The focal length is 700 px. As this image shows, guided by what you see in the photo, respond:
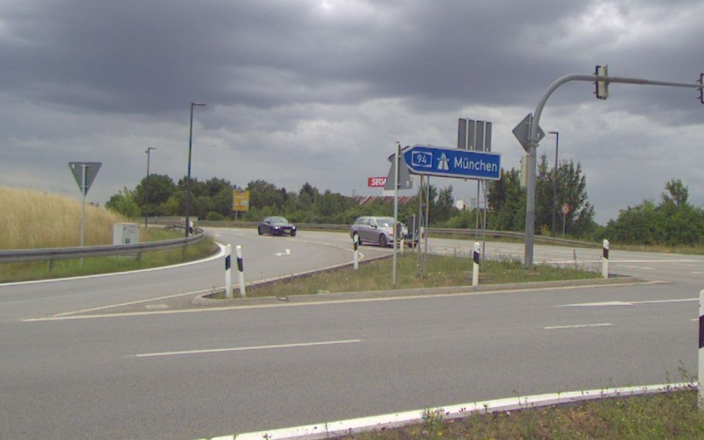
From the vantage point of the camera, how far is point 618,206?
46596 mm

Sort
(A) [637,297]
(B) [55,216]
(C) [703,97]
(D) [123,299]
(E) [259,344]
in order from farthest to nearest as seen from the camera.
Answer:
(B) [55,216], (C) [703,97], (A) [637,297], (D) [123,299], (E) [259,344]

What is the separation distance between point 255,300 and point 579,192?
4282 centimetres

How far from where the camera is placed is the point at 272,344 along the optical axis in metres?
8.38

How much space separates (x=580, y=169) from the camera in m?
50.7

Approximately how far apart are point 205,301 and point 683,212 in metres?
40.3

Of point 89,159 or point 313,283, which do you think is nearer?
point 313,283

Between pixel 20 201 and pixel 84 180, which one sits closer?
pixel 84 180

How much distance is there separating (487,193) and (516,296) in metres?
46.0

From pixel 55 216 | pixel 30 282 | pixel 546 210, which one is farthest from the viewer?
pixel 546 210

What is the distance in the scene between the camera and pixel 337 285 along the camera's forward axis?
1569 cm

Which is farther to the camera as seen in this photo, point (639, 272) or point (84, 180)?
point (84, 180)

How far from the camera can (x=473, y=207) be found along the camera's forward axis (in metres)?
59.1

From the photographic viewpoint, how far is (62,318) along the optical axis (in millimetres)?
10374

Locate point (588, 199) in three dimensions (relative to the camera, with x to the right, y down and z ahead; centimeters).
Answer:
(1714, -143, 5057)

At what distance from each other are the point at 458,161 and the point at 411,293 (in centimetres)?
677

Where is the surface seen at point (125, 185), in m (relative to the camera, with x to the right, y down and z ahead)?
(-16.37, -2.40, 50.01)

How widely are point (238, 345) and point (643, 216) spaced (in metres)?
41.9

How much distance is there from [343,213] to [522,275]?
200 feet

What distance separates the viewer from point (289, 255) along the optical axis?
24517 mm

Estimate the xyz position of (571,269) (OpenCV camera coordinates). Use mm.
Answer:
(6084, 1313, 19333)

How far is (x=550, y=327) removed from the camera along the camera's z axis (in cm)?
1001

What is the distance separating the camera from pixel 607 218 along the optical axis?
46992 millimetres
